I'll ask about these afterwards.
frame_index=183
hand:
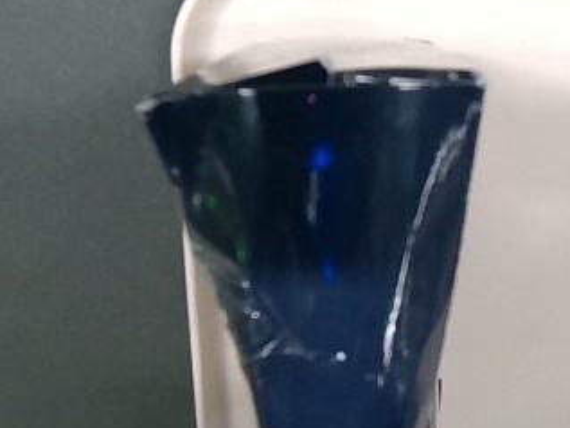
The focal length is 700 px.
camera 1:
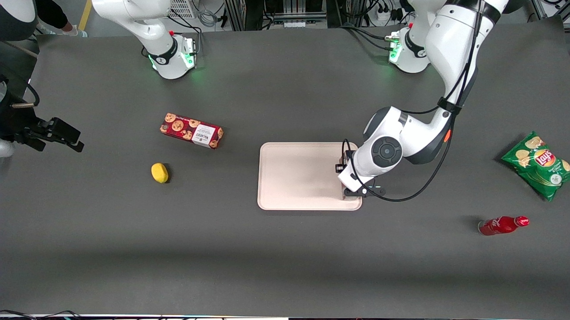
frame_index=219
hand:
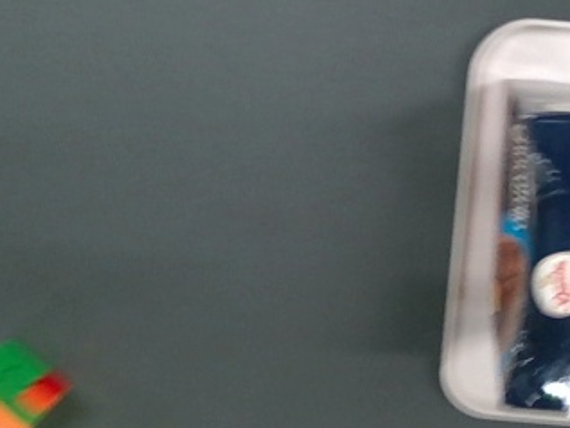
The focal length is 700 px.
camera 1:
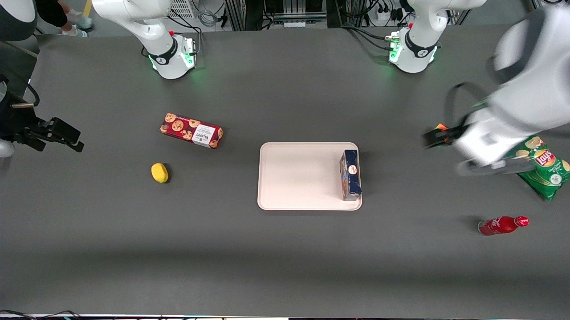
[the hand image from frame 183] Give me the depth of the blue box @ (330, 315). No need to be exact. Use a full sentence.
The distance between the lens and the blue box @ (330, 315) is 10 centimetres.
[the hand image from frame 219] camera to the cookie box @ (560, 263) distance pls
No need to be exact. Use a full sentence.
Relative to the camera, the cookie box @ (560, 263) sits at a depth of 31 centimetres.
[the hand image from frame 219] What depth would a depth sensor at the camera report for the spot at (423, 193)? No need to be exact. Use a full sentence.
From where the picture was taken, the spot at (423, 193) is about 41 centimetres away.
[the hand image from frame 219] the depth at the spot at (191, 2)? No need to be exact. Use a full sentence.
The spot at (191, 2) appears at a camera distance of 40 centimetres.
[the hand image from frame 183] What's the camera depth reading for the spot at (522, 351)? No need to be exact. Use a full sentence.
The camera sees the spot at (522, 351) at a depth of 23 centimetres.
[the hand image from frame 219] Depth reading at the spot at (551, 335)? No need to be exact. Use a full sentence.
Seen from the camera, the spot at (551, 335) lies at a depth of 33 centimetres.
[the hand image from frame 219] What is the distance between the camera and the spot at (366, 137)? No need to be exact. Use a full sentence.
The camera sees the spot at (366, 137) at a depth of 40 centimetres.
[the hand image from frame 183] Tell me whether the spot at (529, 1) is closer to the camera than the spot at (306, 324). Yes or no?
No.
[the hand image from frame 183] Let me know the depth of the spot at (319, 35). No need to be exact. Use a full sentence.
The distance between the camera and the spot at (319, 35) comes out to 21 centimetres.
